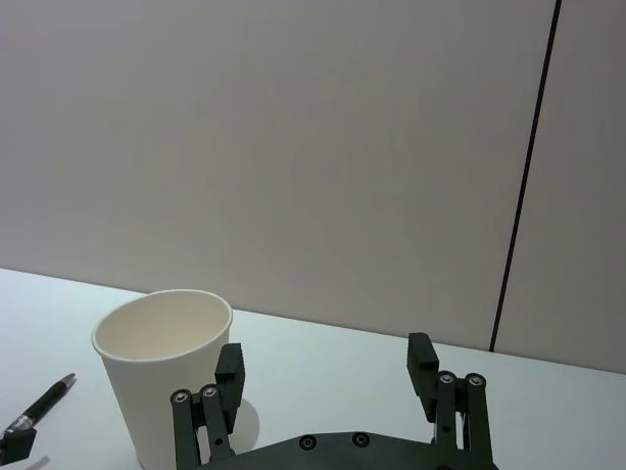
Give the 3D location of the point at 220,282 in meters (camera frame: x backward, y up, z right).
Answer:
(-0.495, -0.058, -0.114)

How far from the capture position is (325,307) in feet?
1.518

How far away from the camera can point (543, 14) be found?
0.304m

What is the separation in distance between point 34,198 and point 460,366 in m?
0.564

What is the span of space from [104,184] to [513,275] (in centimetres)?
47.2

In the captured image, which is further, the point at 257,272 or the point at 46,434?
the point at 257,272

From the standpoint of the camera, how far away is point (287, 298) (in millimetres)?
474

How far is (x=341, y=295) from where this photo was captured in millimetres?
452

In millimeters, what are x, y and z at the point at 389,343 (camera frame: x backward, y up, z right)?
(-435, -118, 83)

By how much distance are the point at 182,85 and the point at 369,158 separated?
20.9 cm

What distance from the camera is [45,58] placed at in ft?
1.476

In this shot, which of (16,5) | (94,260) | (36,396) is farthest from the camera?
(94,260)

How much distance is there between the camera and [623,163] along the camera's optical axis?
0.324 m

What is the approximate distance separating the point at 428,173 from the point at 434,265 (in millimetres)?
95

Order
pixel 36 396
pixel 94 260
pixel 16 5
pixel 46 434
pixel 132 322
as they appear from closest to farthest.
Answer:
1. pixel 132 322
2. pixel 46 434
3. pixel 36 396
4. pixel 16 5
5. pixel 94 260

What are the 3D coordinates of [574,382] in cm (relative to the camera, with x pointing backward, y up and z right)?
(-37.8, -14.1, 24.9)

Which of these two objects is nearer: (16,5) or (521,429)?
(521,429)

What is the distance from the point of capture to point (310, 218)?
42.8cm

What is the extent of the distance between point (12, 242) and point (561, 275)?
695mm

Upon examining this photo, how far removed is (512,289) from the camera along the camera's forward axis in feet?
1.286

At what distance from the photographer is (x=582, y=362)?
396 mm

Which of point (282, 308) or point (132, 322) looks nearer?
point (132, 322)

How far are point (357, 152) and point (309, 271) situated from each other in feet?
0.472
